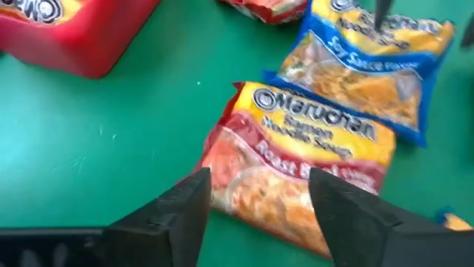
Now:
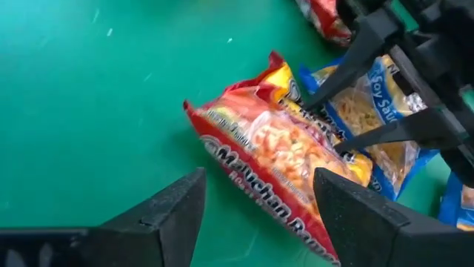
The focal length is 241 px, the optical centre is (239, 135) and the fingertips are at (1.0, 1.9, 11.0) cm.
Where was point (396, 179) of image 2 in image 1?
[407, 118]
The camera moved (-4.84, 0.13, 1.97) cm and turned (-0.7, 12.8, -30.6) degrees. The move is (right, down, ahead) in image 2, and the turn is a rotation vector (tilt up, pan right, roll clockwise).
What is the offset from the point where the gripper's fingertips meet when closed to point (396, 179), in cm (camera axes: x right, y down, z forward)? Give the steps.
Match in image 1: (407, 118)
Lens distortion: small
Corrected for the turn = (407, 118) rotated by (0.7, -12.8, 30.6) degrees = (327, 182)
Shift in x = 327 − 396 = -69 px
Pixels from centre = 327 − 239 = 88 px
Depth = (focal length × move right − pixels from centre × move ahead) ÷ shift = (241 × (-4.84) − 88 × 1.97) ÷ (-69) = (-1166.44 − 173.36) ÷ (-69) = -1339.8 ÷ (-69) = 19.4 cm
Right of the camera ≈ 12.9 cm
Down from the camera ≈ 3.6 cm
From the fingertips = (right, down, depth) − fingertips = (12.9, 3.6, 19.4) − (1.0, 1.9, 11.0) = (11.9, 1.7, 8.4) cm
Is that point where the fingertips would close? no
